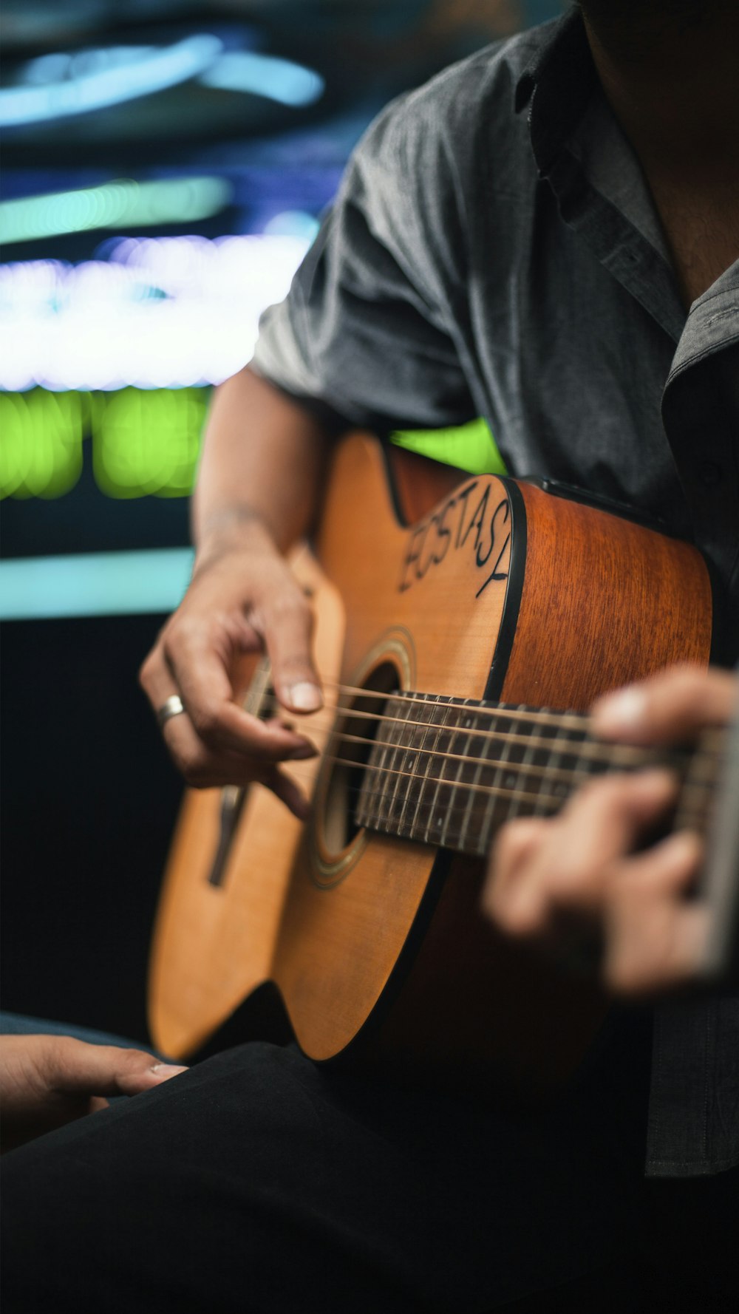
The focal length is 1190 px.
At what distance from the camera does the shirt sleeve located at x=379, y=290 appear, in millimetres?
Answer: About 907 mm.
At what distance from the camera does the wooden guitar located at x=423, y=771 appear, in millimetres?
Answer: About 611 mm.
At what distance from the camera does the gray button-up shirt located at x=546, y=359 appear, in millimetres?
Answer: About 764 mm.
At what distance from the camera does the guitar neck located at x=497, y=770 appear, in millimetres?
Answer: About 527 mm.
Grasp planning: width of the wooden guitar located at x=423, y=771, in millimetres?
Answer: About 332 mm.
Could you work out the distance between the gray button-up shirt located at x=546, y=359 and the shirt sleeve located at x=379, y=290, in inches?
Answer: About 7.8 in.
